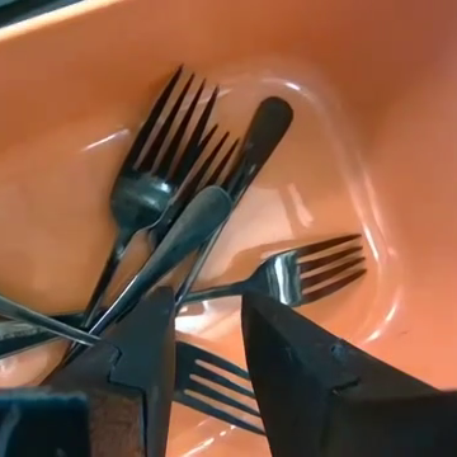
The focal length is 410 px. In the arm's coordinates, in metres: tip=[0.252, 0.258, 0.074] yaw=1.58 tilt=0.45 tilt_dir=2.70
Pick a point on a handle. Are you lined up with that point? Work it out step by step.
Handle: pixel (201, 210)
Going straight down, the gripper lands at: (161, 285)
Error right in the picture: about 0.016 m
Error up in the picture: about 0.033 m
Picture right, in the arm's axes = (cos(yaw), sin(yaw)) = (cos(1.58), sin(1.58)) = (-0.009, 1.000)
Picture up, in the arm's axes = (-sin(yaw), cos(yaw)) = (-1.000, -0.009)
Move = error right * picture right + error up * picture up = 0.016 * (-0.009, 1.000) + 0.033 * (-1.000, -0.009) = (-0.033, 0.016) m
New position = tip + move = (0.252, 0.258) + (-0.033, 0.016) = (0.219, 0.274) m
Length of the move = sqrt((-0.033)^2 + 0.016^2) = 0.037 m
Lined up (within 0.02 m)? 0.037 >= 0.02, so no
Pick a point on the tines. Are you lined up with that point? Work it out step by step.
Tines: pixel (207, 380)
Going straight down, the gripper lands at: (161, 285)
Error right in the picture: about 0.019 m
Error up in the picture: about -0.040 m
Picture right, in the arm's axes = (cos(yaw), sin(yaw)) = (cos(1.58), sin(1.58)) = (-0.009, 1.000)
Picture up, in the arm's axes = (-sin(yaw), cos(yaw)) = (-1.000, -0.009)
Move = error right * picture right + error up * picture up = 0.019 * (-0.009, 1.000) + (-0.040) * (-1.000, -0.009) = (0.040, 0.019) m
New position = tip + move = (0.252, 0.258) + (0.040, 0.019) = (0.292, 0.277) m
Length of the move = sqrt(0.040^2 + 0.019^2) = 0.044 m
Lined up (within 0.02 m)? 0.044 >= 0.02, so no
